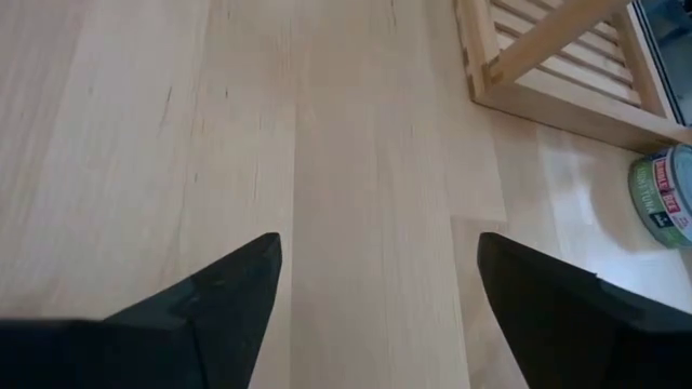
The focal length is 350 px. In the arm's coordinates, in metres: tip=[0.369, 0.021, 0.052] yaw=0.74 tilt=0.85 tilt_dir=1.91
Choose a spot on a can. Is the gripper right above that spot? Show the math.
Can: pixel (660, 178)
Going straight down, the gripper lands at: (318, 282)
Error right in the picture ≈ 0.286 m
Error up in the picture ≈ 0.099 m
Picture right, in the arm's axes = (cos(yaw), sin(yaw)) = (cos(0.74), sin(0.74)) = (0.738, 0.674)
Picture up, in the arm's axes = (-sin(yaw), cos(yaw)) = (-0.674, 0.738)
Move = error right × picture right + error up × picture up = 0.286 × (0.738, 0.674) + 0.099 × (-0.674, 0.738) = (0.144, 0.266) m
Target = tip + move = (0.369, 0.021) + (0.144, 0.266) = (0.513, 0.287) m
Length of the move = √(0.144² + 0.266²) = 0.302 m
Lined up (within 0.02 m)? 0.302 ≥ 0.02, so no
